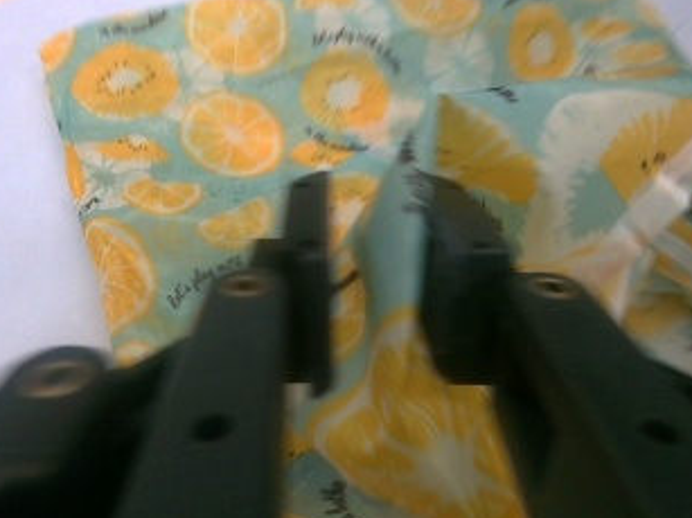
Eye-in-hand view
The nearer to the camera, of point (16, 14) and point (154, 327), is point (154, 327).
The camera sees point (309, 188) at a depth of 11.6 cm.
Between point (161, 30) and point (163, 181), the one lying at greater depth is point (161, 30).
The distance from the camera to point (188, 226) is 20.4 cm.
In the real scene, point (309, 188) and point (188, 226) are separated by 10.6 cm, point to point.
From where the picture was taken, point (39, 138) is about 23.0 cm away.
